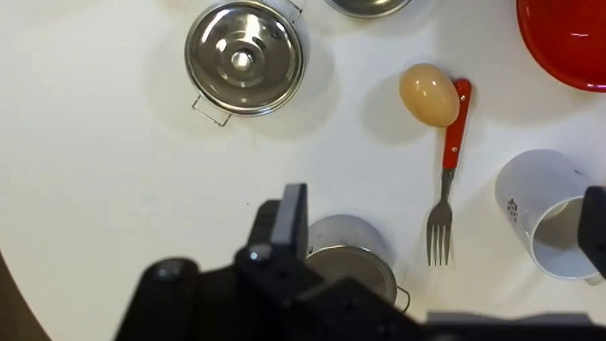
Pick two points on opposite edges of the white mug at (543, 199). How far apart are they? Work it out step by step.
Real size ≈ 11.8 cm
Endpoints: (541, 149), (548, 274)
Apparent size = sqrt((548 - 541)^2 + (274 - 149)^2) = 125 px
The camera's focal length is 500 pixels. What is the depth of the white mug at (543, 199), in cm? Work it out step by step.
Distance from the camera = focal length * real size / apparent size = 500 * 11.8 / 125 = 47.2 cm
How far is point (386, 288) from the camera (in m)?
0.453
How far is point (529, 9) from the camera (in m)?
0.397
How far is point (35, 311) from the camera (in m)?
0.558
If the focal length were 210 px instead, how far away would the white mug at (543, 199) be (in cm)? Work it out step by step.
Distance from the camera = focal length * real size / apparent size = 210 * 11.8 / 125 = 19.8 cm
